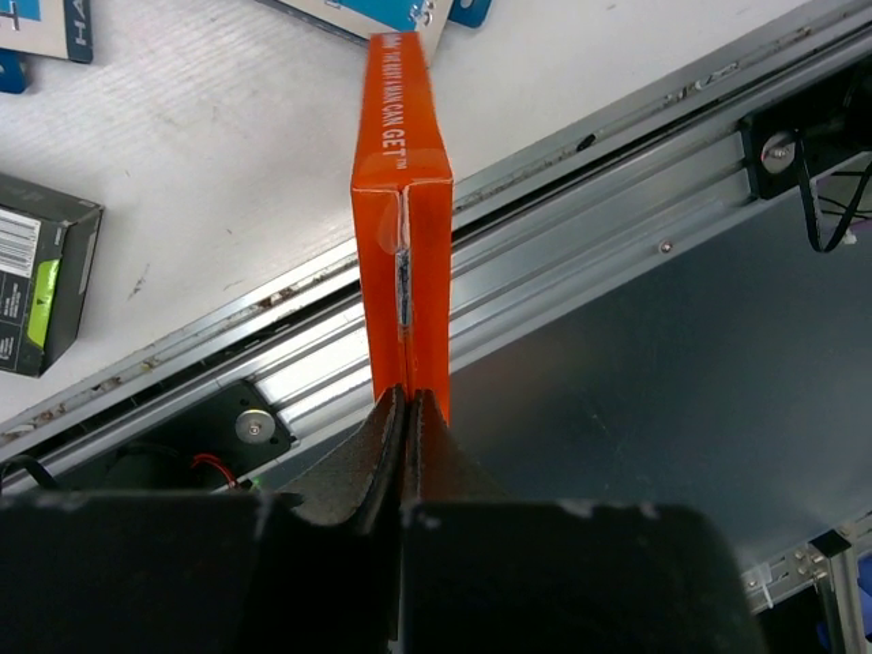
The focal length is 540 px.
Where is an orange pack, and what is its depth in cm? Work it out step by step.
Pixel: (401, 183)
Edge pixels: (356, 226), (450, 226)
Apparent size = 450 − 356 = 94 px
Real size ≈ 2.2 cm
Distance from the camera = focal length × real size ÷ apparent size = 540 × 2.2 ÷ 94 = 12.6 cm
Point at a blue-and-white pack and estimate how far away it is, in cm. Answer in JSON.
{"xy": [52, 27], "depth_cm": 26.2}
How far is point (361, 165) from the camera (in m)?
0.13
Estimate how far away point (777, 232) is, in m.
0.43
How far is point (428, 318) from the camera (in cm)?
14.1
